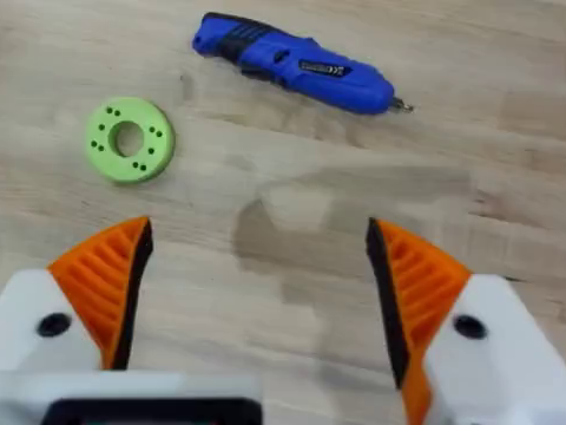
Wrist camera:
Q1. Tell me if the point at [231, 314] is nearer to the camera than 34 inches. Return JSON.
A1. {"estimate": true}

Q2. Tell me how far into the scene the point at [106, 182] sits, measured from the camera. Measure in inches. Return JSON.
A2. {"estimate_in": 17.9}

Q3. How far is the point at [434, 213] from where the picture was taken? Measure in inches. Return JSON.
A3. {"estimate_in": 18.1}

